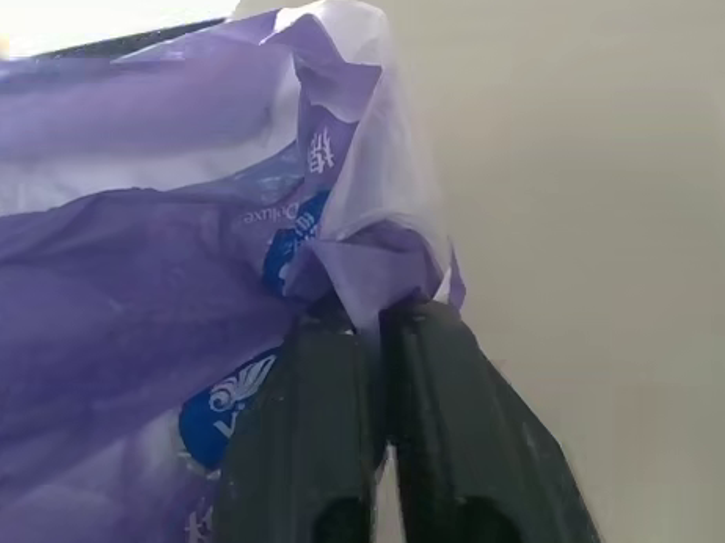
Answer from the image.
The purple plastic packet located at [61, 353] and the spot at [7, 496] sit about 2.5 cm from each other.
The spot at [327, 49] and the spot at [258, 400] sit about 7.0 cm from each other.
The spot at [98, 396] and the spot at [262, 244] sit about 3.8 cm from each other.
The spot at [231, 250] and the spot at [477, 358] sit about 5.0 cm from each other.
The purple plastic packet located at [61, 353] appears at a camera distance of 10.5 cm.
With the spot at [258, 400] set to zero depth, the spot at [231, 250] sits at 3.8 cm.
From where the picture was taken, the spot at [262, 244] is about 10.5 cm away.
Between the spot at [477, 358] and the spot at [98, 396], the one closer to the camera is the spot at [477, 358].
